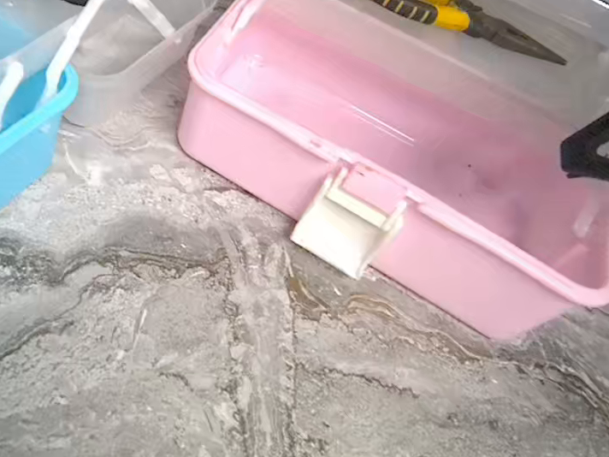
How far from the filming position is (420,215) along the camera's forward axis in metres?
0.357

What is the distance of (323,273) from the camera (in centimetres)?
38.1

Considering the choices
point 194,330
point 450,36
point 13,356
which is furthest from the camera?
point 450,36

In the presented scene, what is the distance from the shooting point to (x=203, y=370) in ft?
1.028

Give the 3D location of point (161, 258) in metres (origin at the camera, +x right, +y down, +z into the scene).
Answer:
(-0.085, 0.017, 0.335)

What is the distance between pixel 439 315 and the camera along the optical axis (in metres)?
0.401

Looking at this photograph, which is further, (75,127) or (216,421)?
(75,127)

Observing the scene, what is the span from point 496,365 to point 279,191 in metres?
0.159

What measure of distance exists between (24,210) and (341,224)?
0.191m

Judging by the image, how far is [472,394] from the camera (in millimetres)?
382

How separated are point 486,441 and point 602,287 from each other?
9.8cm

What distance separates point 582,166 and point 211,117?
0.193 m

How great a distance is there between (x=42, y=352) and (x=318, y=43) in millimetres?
312

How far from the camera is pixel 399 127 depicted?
48.2cm

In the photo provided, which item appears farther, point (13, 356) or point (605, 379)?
point (605, 379)

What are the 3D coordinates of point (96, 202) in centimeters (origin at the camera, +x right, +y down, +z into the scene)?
(-12.8, -1.5, 33.7)

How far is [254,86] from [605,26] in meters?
0.241

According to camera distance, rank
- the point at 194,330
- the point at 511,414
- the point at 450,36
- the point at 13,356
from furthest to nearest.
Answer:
1. the point at 450,36
2. the point at 511,414
3. the point at 194,330
4. the point at 13,356

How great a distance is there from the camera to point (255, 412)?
315 mm

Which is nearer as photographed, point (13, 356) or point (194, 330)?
point (13, 356)

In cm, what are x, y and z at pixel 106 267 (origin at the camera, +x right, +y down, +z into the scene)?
(-11.4, 2.2, 31.8)

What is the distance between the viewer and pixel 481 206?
18.42 inches

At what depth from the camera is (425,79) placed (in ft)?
1.713
